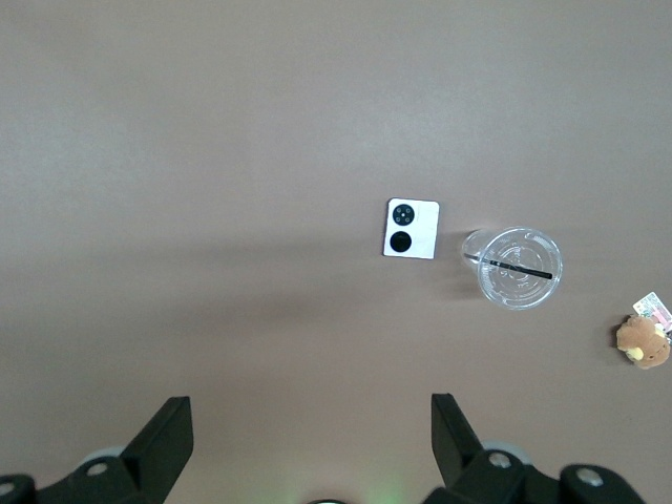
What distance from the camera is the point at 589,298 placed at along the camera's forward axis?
24.34 inches

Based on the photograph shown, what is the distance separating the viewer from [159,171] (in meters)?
0.602

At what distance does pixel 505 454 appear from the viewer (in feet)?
0.348

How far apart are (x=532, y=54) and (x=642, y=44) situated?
0.480ft

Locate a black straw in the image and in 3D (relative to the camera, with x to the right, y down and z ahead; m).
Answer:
(518, 268), at (0.211, 0.017, 0.475)

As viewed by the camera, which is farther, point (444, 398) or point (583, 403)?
point (583, 403)

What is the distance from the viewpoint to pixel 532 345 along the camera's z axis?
63.4cm

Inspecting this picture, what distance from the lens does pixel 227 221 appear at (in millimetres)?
613

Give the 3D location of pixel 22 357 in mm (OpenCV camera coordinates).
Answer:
(-520, 171, 662)

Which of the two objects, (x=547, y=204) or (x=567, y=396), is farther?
(x=567, y=396)

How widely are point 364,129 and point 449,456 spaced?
1.697 feet

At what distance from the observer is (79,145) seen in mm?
599

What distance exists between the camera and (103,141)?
1.957 feet

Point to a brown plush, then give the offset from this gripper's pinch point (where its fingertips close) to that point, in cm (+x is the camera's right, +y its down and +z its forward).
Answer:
(643, 339), offset (46.8, 6.9, 44.0)

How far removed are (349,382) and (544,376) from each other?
311 millimetres

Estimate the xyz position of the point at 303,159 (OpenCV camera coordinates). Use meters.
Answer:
(-0.050, -0.138, 0.593)

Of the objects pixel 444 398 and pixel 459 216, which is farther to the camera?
pixel 459 216

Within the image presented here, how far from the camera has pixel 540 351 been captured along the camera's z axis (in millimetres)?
635

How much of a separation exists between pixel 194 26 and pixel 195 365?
50.9 cm
